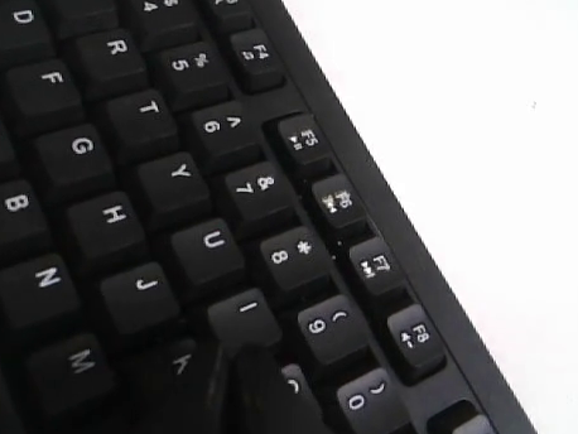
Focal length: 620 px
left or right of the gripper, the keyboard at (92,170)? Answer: left
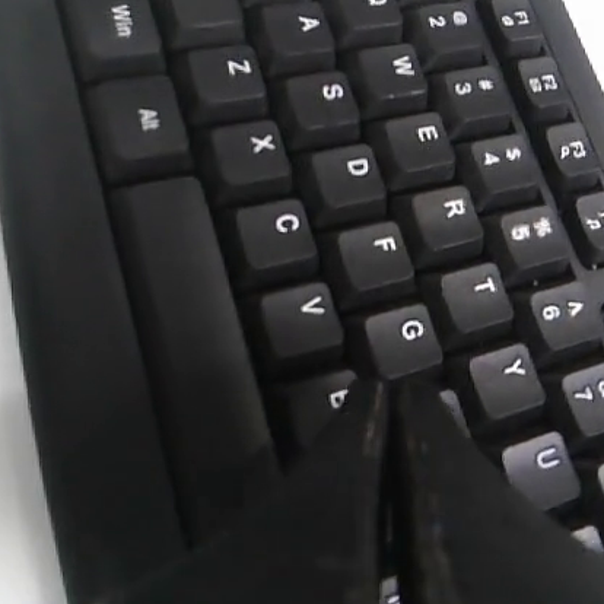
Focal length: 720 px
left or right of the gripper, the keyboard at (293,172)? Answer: left
